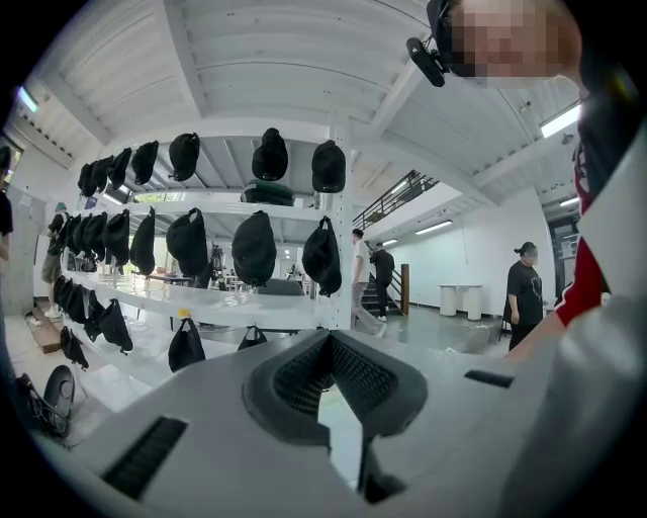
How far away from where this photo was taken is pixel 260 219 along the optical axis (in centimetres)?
48.2

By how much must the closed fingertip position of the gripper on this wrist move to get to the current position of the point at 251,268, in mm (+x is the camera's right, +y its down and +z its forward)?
(-244, -12, 350)

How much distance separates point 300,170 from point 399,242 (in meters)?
4.920

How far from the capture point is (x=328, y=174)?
576 mm

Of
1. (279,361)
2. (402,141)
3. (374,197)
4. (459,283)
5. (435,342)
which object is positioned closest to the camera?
(279,361)

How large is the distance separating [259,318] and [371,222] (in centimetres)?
517.5

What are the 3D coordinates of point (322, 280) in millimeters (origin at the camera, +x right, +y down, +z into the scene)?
(-7, 87, 525)

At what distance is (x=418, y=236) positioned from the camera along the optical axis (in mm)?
4323

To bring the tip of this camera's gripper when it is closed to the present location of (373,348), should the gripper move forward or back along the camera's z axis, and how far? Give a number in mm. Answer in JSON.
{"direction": "back", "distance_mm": 40}

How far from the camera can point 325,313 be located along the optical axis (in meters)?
0.564

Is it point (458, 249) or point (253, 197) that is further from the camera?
point (458, 249)

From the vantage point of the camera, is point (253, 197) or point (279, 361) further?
point (253, 197)

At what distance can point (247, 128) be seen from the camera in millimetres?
1177

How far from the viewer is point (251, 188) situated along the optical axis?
0.705 m

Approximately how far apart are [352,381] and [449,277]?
4.666m

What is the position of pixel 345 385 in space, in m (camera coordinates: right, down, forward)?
(0.013, 0.080, 0.077)

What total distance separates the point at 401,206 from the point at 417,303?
2.926m

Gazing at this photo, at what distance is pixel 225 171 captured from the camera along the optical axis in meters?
0.856

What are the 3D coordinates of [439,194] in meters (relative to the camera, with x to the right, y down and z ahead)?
(2.324, -1.244, 2.550)

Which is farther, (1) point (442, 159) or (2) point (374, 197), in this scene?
(2) point (374, 197)

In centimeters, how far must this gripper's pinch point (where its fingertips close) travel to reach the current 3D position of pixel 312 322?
48.0

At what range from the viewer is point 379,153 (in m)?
1.478

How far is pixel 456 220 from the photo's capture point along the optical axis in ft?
10.525

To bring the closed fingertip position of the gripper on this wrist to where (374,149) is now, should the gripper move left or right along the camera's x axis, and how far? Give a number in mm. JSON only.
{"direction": "right", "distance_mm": 538}

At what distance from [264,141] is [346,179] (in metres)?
0.382

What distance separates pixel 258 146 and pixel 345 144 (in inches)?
17.66

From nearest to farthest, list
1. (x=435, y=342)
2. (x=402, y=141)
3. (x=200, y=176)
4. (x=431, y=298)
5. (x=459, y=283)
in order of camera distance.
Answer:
(x=200, y=176) < (x=402, y=141) < (x=435, y=342) < (x=459, y=283) < (x=431, y=298)
